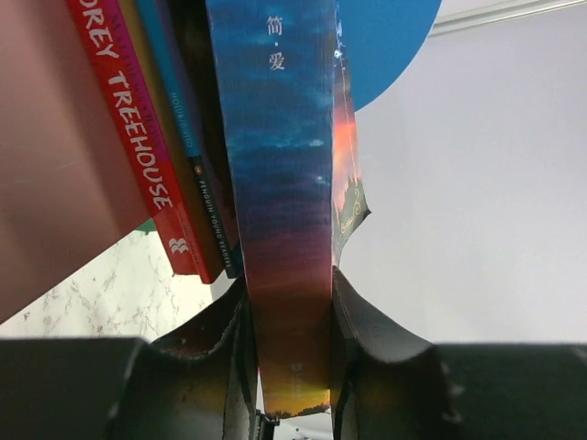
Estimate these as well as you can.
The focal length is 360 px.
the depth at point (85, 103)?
11.0cm.

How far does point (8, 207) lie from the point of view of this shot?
8.5cm.

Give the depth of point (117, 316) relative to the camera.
63.2cm.

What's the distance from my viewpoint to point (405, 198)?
83.3cm.

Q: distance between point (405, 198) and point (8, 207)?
81.4cm.

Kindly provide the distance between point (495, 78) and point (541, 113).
11.8cm.

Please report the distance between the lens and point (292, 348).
8.2cm.

